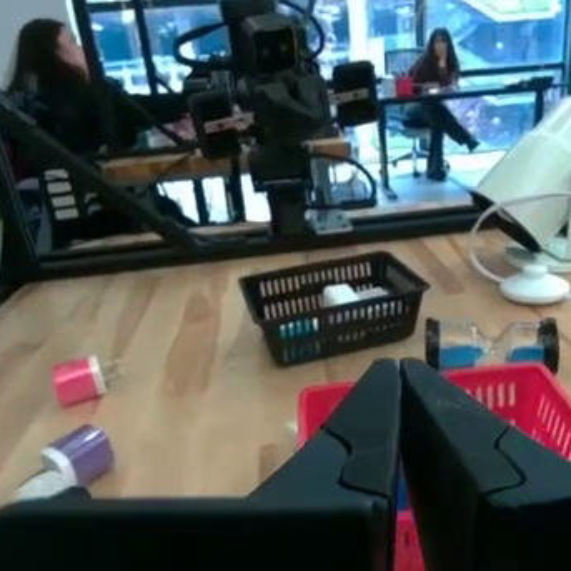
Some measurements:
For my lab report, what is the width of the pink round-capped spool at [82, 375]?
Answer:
Approximately 3.4 cm.
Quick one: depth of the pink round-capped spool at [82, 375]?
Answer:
The camera is 43.4 cm from the pink round-capped spool at [82, 375].
